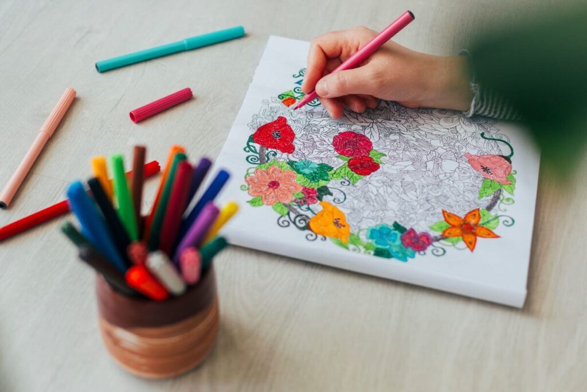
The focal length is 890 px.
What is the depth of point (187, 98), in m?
0.805
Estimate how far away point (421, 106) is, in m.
0.806
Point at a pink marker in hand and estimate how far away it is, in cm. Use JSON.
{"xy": [366, 50], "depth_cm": 77.4}
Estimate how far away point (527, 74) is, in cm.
72.8
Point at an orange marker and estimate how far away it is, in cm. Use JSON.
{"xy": [160, 189], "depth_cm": 56.8}
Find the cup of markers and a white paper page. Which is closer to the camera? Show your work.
Cup of markers: pixel (153, 260), depth ≈ 52.3 cm
White paper page: pixel (381, 192), depth ≈ 71.6 cm
Compare the depths: 52.3 < 71.6
Closer to the camera: cup of markers
